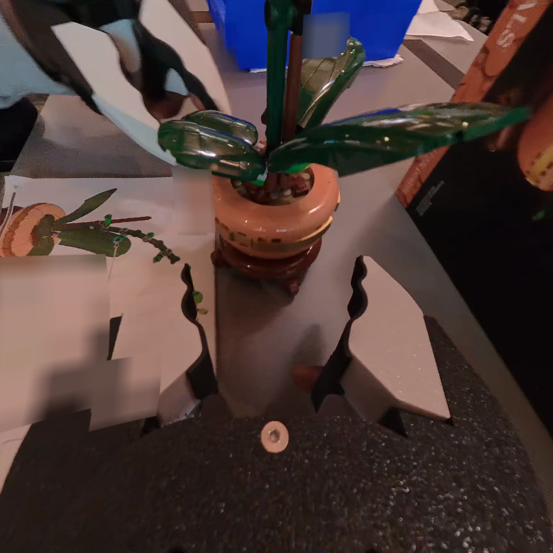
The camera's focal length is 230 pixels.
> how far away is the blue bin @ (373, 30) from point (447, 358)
~484 mm.
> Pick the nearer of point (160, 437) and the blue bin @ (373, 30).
Point (160, 437).
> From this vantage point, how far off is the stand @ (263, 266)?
~150 mm.
